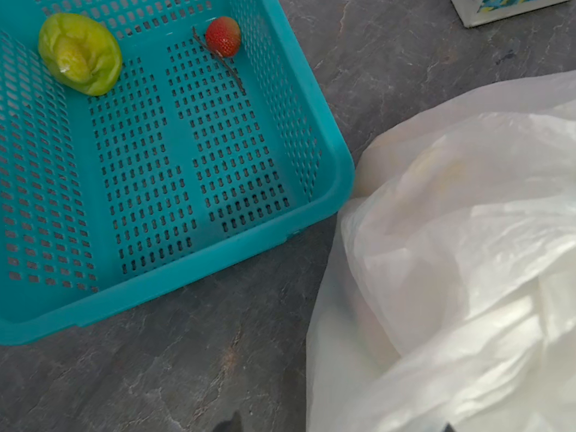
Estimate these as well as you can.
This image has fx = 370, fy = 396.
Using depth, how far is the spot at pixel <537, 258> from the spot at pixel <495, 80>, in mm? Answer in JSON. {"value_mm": 374}
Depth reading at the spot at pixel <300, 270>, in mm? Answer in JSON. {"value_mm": 343}
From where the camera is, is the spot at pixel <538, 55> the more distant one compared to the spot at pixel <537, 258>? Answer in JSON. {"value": true}
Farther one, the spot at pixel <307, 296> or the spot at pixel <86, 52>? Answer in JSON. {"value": "spot at pixel <86, 52>"}
